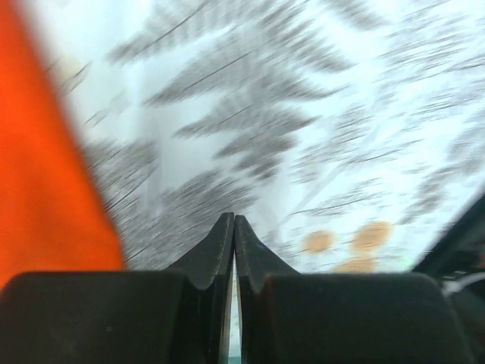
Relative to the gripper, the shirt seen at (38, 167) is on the left.
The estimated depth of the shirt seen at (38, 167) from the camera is 5in.
